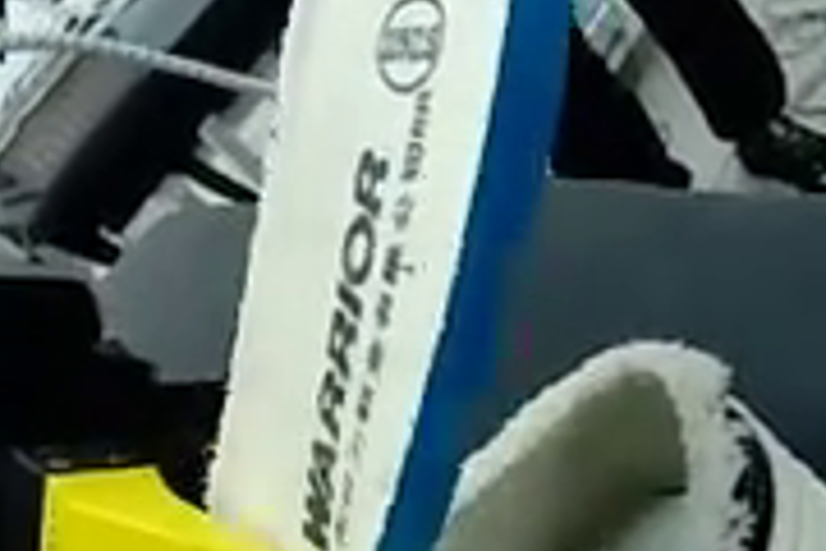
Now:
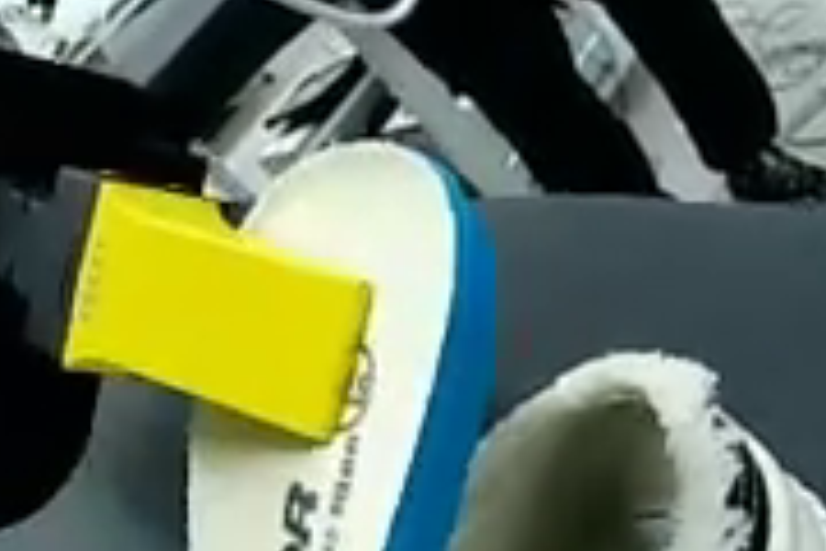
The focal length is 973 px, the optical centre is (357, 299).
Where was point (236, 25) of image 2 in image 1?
[246, 1]
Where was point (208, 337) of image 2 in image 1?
moved
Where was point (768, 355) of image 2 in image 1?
[751, 344]
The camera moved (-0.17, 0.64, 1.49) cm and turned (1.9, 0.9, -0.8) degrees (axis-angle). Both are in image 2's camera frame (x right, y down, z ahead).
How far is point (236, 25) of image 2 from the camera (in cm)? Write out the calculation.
In image 1: (246, 1)
Lens distortion: too large to triangulate
Estimated depth ≈ 126.0 cm
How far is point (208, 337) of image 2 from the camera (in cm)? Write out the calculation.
In image 1: it moved, so can't triangulate
Estimated depth ≈ 12.7 cm
